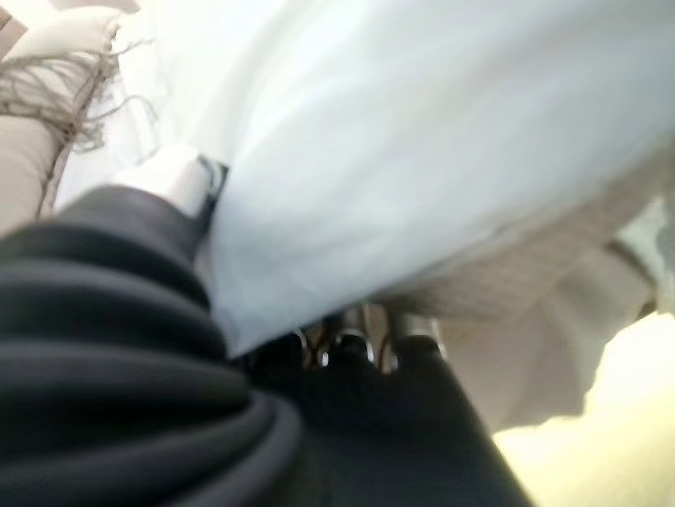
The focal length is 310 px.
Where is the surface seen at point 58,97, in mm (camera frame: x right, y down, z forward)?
(-619, -390, 778)

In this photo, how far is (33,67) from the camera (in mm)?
788

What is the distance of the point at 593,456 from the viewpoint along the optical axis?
424 millimetres

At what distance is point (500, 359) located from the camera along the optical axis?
36.5 centimetres

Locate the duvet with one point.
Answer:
(422, 127)

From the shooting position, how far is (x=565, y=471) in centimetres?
42.9

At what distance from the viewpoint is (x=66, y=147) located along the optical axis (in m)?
0.73

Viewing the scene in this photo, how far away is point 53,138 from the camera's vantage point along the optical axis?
730 mm

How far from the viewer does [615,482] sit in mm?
405

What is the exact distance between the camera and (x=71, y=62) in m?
0.87
